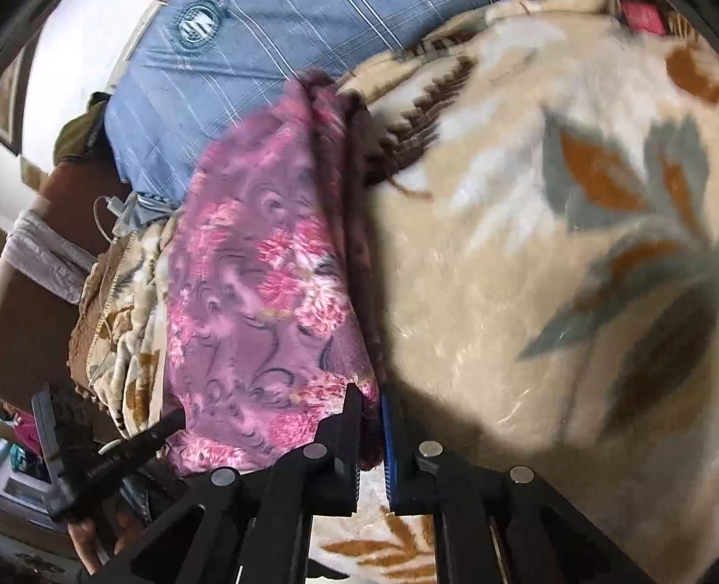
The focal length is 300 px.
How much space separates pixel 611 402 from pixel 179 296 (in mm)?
263

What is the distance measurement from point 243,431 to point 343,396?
6.8 cm

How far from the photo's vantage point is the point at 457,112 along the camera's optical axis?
16.2 centimetres

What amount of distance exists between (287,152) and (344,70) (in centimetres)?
30.4

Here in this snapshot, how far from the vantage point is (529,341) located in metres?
0.089

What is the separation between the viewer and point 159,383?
0.295 meters

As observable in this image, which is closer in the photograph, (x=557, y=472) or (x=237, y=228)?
(x=557, y=472)

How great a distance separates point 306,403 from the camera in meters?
0.120

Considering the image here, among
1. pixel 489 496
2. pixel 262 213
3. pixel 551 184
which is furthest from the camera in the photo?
pixel 262 213

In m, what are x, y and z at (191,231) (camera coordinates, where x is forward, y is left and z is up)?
(0.203, 0.131, 0.049)

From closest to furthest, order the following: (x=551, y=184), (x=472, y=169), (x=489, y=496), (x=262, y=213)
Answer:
(x=489, y=496)
(x=551, y=184)
(x=472, y=169)
(x=262, y=213)

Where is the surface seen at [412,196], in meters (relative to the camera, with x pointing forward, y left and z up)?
(0.145, -0.027, 0.049)

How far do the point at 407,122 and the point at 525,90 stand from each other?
10.1 centimetres

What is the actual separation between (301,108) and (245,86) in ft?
1.160

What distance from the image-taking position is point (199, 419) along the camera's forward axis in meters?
0.161

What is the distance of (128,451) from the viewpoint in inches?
5.78

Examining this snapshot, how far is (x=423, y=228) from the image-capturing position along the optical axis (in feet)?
0.435

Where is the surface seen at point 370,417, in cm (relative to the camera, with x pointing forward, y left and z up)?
(10.6, -0.4, -4.7)

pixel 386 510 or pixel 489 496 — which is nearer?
pixel 489 496

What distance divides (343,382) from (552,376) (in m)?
0.079

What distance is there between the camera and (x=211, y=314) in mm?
166

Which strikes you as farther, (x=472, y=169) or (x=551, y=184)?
(x=472, y=169)

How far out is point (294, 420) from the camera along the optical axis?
122mm
